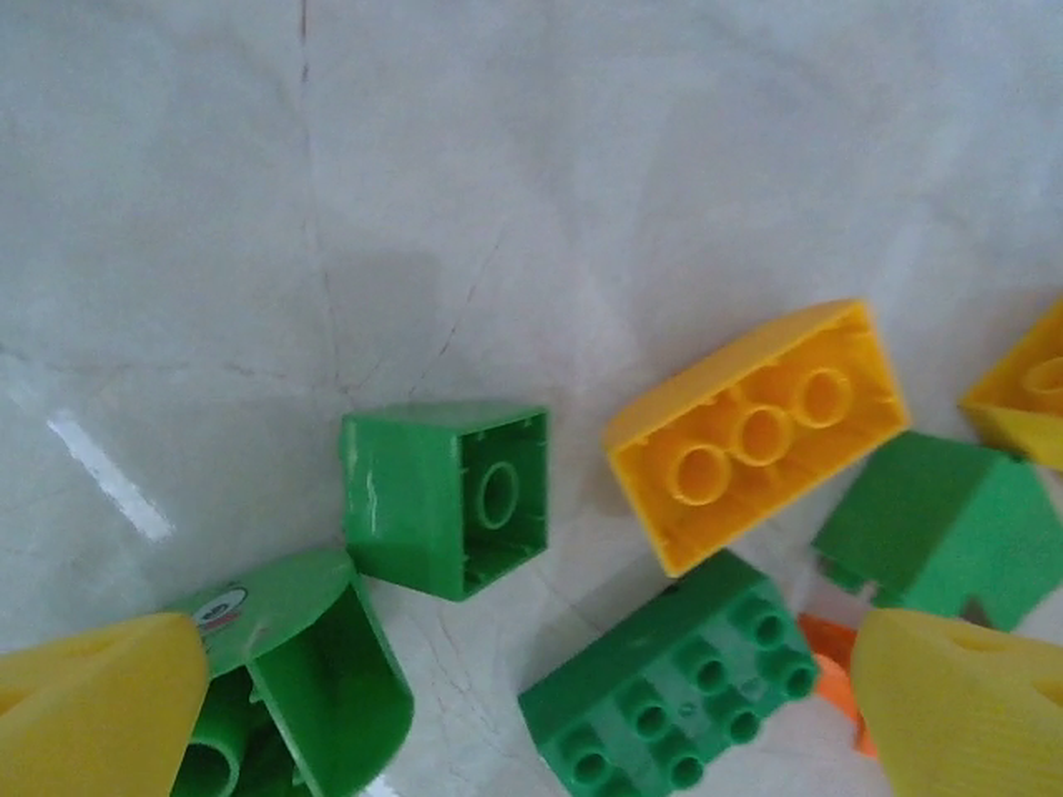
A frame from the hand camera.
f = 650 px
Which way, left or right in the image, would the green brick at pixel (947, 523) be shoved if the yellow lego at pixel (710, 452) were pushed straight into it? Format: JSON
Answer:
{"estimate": "right"}
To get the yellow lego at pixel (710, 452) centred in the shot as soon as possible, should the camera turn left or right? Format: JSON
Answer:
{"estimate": "right"}
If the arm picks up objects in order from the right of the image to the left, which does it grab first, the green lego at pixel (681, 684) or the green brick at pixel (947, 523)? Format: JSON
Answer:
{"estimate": "the green brick"}
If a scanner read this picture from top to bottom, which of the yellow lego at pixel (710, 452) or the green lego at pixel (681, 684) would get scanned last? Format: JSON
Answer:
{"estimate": "the green lego"}
